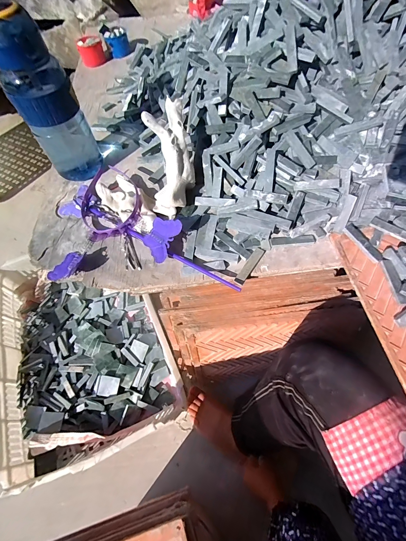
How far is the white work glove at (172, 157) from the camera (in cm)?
40.9
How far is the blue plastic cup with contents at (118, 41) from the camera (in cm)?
71.1
